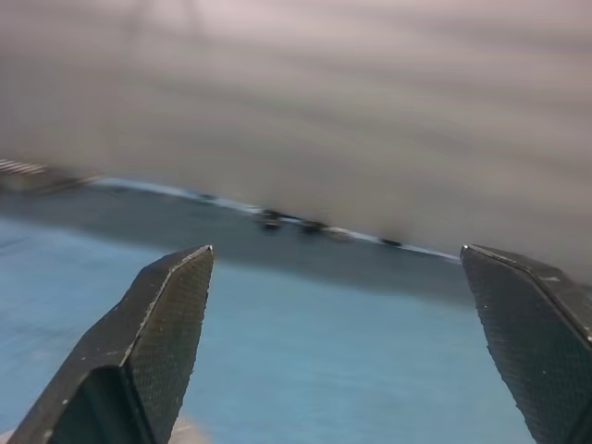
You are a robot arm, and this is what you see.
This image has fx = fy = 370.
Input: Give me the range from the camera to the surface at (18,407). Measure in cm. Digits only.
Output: 20.8
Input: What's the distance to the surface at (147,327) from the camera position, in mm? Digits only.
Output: 66
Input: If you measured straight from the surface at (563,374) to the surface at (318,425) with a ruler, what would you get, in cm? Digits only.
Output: 19.6
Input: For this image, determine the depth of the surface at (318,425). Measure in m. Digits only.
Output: 0.230
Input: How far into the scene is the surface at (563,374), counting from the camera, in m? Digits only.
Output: 0.065
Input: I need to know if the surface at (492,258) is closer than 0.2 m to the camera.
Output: Yep
